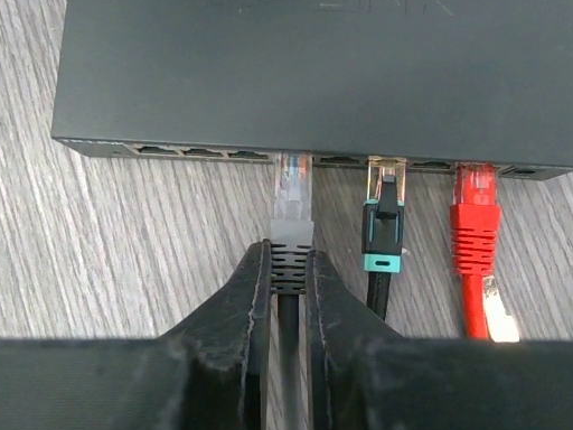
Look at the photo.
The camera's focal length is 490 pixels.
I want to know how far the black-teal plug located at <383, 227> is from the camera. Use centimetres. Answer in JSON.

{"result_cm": 14.6}

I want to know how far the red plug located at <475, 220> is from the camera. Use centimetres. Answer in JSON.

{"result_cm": 15.0}

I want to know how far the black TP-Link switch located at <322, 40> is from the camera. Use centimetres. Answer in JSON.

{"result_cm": 14.1}

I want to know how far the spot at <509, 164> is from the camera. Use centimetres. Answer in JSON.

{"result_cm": 13.9}

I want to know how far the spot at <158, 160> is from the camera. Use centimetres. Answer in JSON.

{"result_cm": 16.8}

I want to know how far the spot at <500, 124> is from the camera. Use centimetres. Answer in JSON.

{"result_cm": 13.9}

